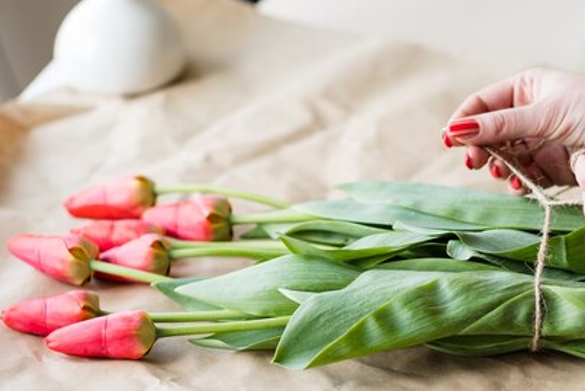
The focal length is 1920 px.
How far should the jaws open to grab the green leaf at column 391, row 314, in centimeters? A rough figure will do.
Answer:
roughly 5 cm
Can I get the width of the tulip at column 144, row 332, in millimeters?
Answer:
Roughly 26 mm.
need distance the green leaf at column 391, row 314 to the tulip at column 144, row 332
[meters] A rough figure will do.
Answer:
approx 0.15 m
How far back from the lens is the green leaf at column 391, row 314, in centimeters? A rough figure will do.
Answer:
Around 113 cm.
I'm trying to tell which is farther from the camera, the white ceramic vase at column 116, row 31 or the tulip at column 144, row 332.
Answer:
That would be the white ceramic vase.
